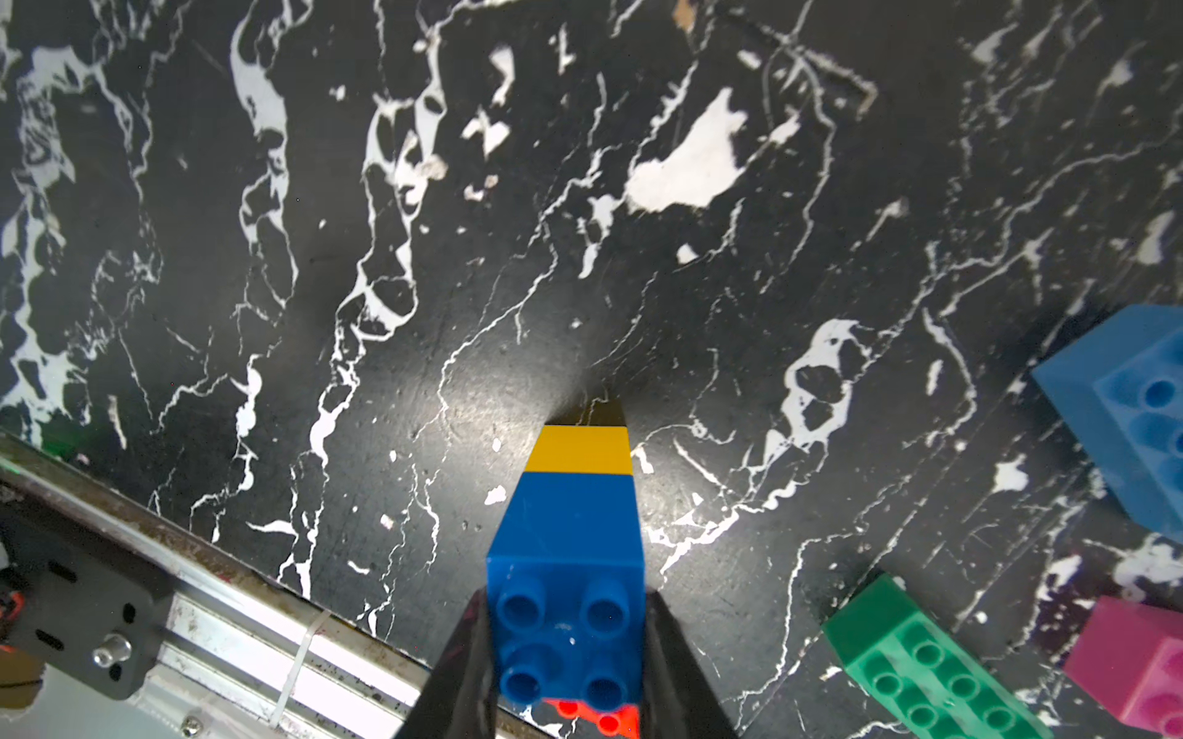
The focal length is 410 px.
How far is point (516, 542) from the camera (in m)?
0.09
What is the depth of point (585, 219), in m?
0.14
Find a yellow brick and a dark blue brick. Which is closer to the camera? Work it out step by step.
Yellow brick: pixel (580, 451), depth ≈ 12.8 cm
Dark blue brick: pixel (565, 589), depth ≈ 8.1 cm
Compare the depths: 8.1 < 12.8
Closer: dark blue brick
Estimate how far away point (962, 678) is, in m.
0.14
